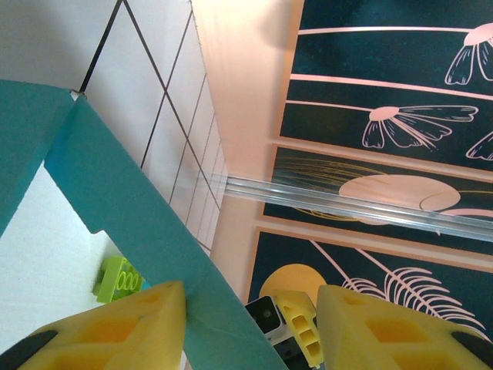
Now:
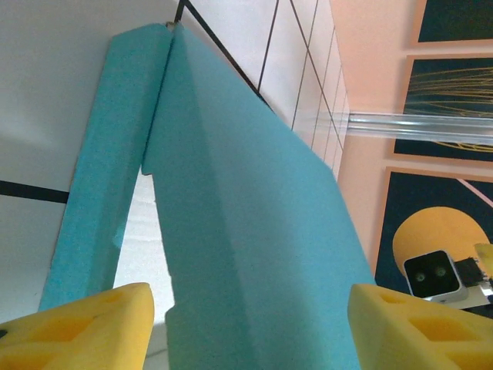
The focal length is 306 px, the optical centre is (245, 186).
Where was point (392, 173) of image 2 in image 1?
[261, 232]
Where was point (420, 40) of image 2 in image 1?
[281, 135]
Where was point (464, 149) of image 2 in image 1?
[315, 216]
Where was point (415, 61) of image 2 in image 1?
[278, 148]
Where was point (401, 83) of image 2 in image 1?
[269, 161]
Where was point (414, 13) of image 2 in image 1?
[276, 116]
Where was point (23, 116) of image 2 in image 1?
out of view
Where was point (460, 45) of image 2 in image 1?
[308, 143]
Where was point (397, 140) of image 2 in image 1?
[266, 204]
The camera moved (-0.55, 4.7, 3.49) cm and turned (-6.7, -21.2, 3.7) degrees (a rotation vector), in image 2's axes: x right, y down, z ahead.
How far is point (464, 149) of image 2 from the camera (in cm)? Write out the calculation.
In image 1: (315, 216)
Lens distortion: small
Without the rotation = (315, 216) rotated by (6.7, 21.2, -3.7) degrees = (452, 172)
Shift in y = 172 - 149 = 23 px
Pixels from centre = 172 - 186 = -14 px
Depth = (focal length × move down - pixels from centre × move ahead) / shift = (306 × 4.7 - (-14) × 3.49) / 23 = (1438.2 - (-48.86)) / 23 = 1487.06 / 23 = 64.7 cm
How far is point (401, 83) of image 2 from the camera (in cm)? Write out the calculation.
In image 1: (269, 161)
Lens distortion: small
Without the rotation = (269, 161) rotated by (6.7, 21.2, -3.7) degrees = (391, 114)
Shift in y = 114 - 83 = 31 px
Pixels from centre = 114 - 186 = -72 px
Depth = (focal length × move down - pixels from centre × move ahead) / shift = (306 × 4.7 - (-72) × 3.49) / 31 = (1438.2 - (-251.28)) / 31 = 1689.48 / 31 = 54.5 cm
